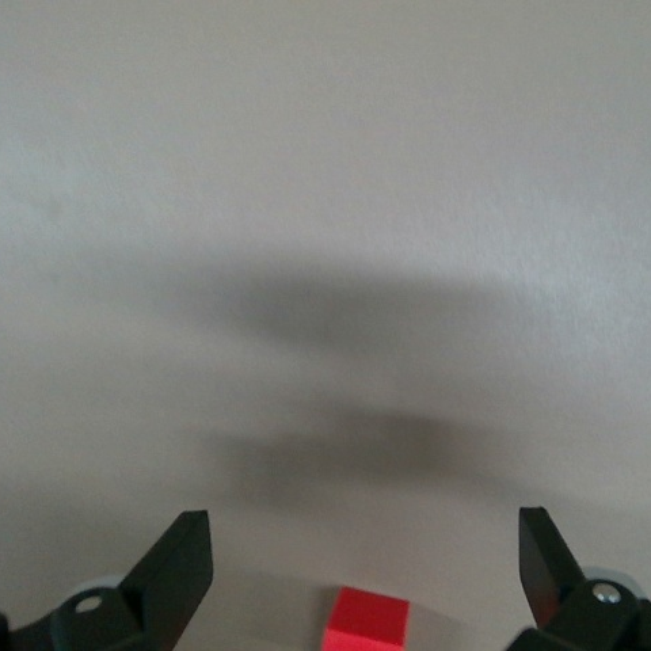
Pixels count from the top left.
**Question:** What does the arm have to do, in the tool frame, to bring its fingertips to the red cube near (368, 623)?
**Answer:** 4 mm to the left; 86 mm down; 68 mm forward

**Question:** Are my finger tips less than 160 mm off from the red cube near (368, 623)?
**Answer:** yes

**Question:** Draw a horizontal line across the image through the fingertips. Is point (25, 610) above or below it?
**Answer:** below

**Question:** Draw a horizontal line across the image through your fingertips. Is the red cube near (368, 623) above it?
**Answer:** no

